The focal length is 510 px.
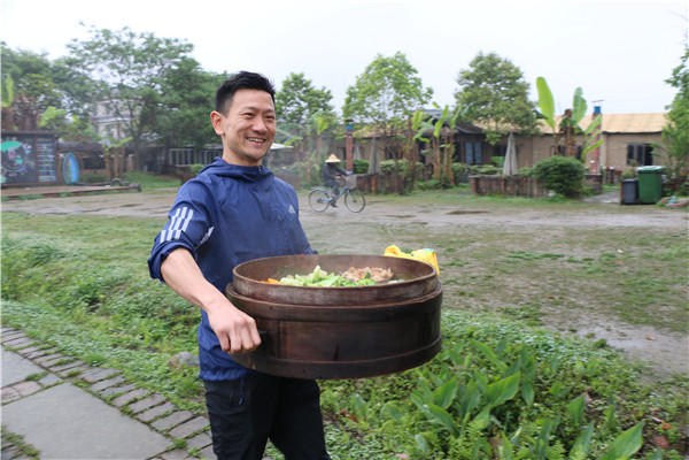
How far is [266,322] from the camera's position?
1.57 meters

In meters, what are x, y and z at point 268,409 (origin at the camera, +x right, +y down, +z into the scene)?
(-0.31, 0.72, 2.05)

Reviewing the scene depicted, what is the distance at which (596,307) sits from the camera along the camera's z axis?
5211 millimetres

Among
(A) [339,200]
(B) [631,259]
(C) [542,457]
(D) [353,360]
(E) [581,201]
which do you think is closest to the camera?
(D) [353,360]

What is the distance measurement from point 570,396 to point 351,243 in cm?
618

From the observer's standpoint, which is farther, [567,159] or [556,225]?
[567,159]

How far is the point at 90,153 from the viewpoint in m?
36.5

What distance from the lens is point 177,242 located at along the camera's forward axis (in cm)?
165

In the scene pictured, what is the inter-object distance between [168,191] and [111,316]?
23.6 meters

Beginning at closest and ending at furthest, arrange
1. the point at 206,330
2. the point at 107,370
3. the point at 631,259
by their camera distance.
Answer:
the point at 206,330
the point at 107,370
the point at 631,259

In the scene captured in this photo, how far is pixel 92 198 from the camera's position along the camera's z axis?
2366 centimetres

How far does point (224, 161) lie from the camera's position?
2.11 metres

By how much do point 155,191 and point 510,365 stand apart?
27.4 m

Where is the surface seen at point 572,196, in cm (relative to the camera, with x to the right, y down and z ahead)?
(815, -121, 1825)

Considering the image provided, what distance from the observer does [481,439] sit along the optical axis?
9.06ft

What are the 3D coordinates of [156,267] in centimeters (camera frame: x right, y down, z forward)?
(-61, 12, 165)

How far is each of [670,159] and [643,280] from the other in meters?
15.6

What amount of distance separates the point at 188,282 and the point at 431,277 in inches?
30.6

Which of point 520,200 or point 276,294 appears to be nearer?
point 276,294

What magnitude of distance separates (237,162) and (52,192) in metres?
26.9

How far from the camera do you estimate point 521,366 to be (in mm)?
3248

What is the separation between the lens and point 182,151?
4259 cm
